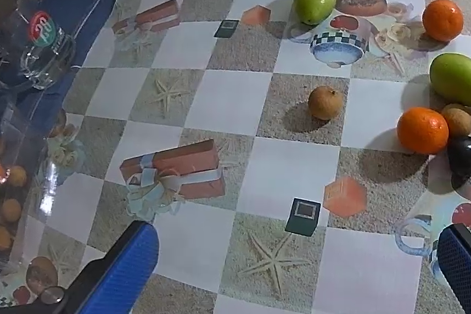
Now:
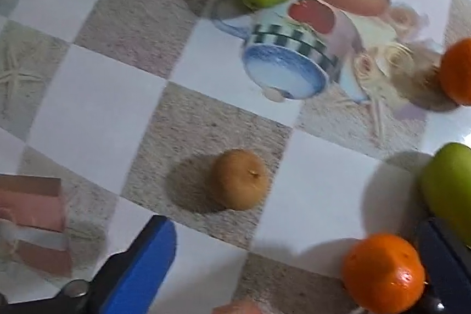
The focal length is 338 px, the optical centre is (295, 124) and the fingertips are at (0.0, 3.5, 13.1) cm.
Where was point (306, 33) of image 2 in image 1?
[343, 32]
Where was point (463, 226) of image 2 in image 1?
[460, 92]
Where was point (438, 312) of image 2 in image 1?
out of view
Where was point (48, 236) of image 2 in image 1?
[206, 174]
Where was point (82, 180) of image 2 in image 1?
[228, 134]
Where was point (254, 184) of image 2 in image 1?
[333, 97]
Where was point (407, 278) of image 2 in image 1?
[436, 123]
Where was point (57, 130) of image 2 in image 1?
[205, 114]
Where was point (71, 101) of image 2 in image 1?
[212, 97]
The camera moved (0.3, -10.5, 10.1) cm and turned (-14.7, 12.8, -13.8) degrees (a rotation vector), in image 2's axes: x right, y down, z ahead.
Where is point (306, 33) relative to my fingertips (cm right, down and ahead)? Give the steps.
In image 1: (343, 32)
Lens distortion: small
With the camera's turn undone = (343, 32) rotated by (14.7, -12.8, 13.8) degrees = (302, -61)
Shift in y = -61 - 33 = -94 px
Pixels from centre = -61 - 124 = -185 px
Depth = (focal length × move down - pixels from centre × move ahead) / shift = (338 × (-10.5) - (-185) × 10.1) / (-94) = (-3549 - (-1868.5)) / (-94) = -1680.5 / (-94) = 17.9 cm
Right of the camera ≈ 0.6 cm
Down from the camera ≈ -5.0 cm
Offset = (right, down, depth) - fingertips = (0.6, -5.0, 17.9) - (0.0, 3.5, 13.1) = (0.6, -8.5, 4.8) cm
Between the fingers? no
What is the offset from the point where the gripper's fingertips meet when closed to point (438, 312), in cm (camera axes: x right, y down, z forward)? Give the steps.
In image 1: out of view, so can't triangulate
Depth ≈ 12.9 cm
Right of the camera ≈ 6.7 cm
Down from the camera ≈ 8.7 cm
Offset = (right, down, depth) - fingertips = (6.7, 8.7, 12.9) - (0.0, 3.5, 13.1) = (6.7, 5.2, -0.2) cm
Between the fingers? no
